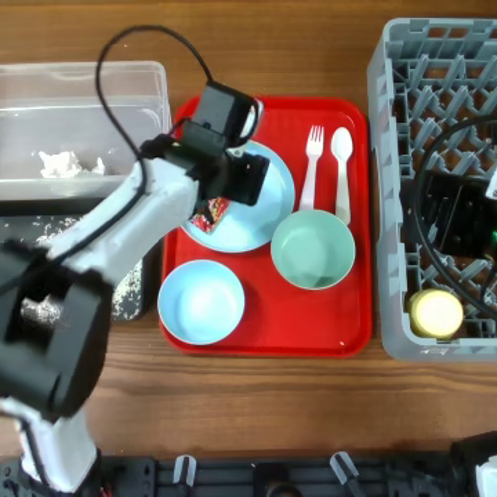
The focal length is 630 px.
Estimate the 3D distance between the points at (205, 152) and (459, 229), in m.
0.262
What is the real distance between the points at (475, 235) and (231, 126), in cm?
29.5
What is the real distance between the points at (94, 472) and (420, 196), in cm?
46.4
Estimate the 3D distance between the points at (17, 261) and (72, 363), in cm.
8.6
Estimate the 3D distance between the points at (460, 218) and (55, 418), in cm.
37.5
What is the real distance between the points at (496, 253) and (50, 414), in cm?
38.3
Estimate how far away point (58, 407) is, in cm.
48.1
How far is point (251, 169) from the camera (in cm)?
80.7
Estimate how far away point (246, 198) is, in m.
0.813
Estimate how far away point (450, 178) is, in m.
0.549
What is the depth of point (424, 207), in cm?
55.3
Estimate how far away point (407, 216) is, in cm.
58.9
